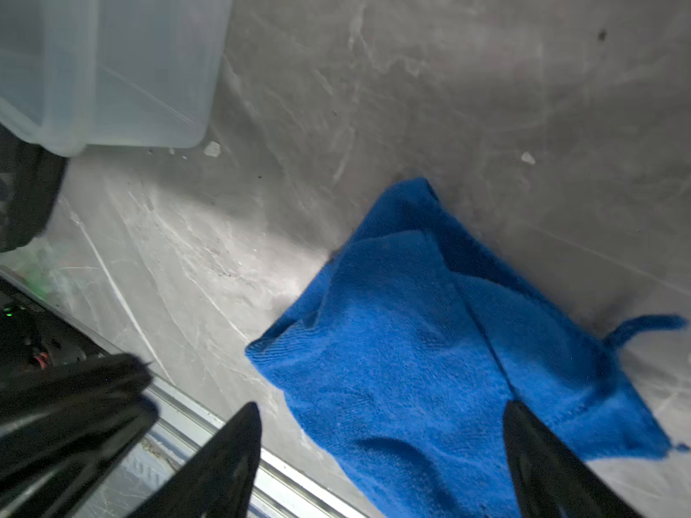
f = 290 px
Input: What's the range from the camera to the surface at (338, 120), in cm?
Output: 14.7 cm
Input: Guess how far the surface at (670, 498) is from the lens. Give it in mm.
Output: 118 mm
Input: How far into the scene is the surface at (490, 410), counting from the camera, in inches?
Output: 4.8 in
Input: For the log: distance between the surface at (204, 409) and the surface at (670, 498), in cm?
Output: 29.3 cm
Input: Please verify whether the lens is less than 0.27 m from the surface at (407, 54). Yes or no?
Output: yes
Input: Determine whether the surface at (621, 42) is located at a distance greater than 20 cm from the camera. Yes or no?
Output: no
